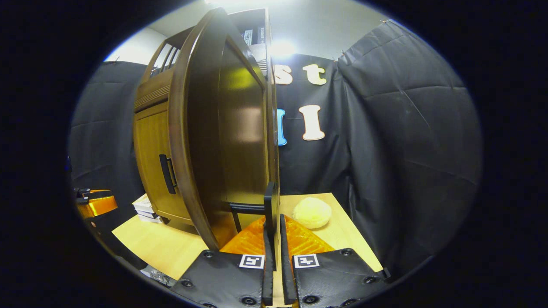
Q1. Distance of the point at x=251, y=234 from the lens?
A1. 98 millimetres

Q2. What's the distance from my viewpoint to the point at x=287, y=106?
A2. 1081 millimetres

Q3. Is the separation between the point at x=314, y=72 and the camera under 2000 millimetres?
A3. Yes

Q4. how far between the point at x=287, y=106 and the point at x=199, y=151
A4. 1095 millimetres

